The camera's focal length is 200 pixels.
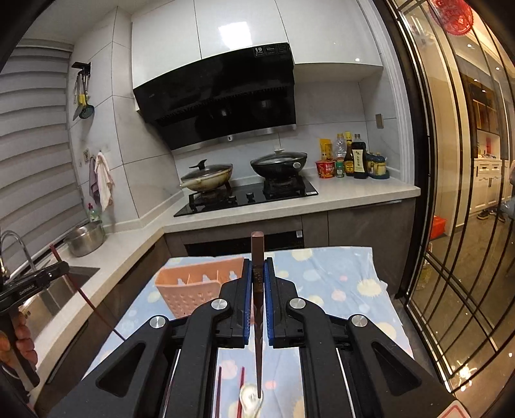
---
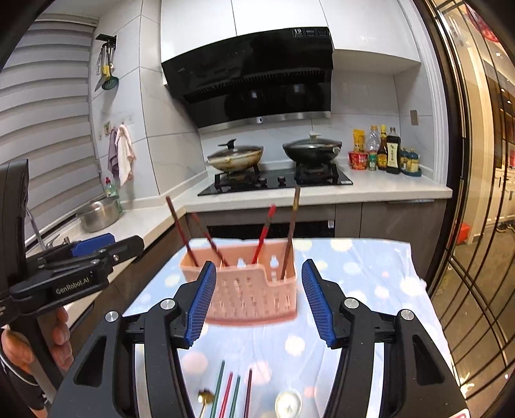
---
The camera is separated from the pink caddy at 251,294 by 30.6 centimetres.
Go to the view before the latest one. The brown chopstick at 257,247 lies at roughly 10.5 centimetres from the camera.
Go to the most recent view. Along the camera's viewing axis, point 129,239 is 15.0 centimetres out.
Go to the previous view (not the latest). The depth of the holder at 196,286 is 33.0 centimetres.
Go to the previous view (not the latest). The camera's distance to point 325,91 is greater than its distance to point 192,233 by 20.8 centimetres.
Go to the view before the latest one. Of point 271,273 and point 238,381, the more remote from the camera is point 238,381.
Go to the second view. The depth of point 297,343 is 28.8 centimetres.
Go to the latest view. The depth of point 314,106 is 105.1 centimetres.
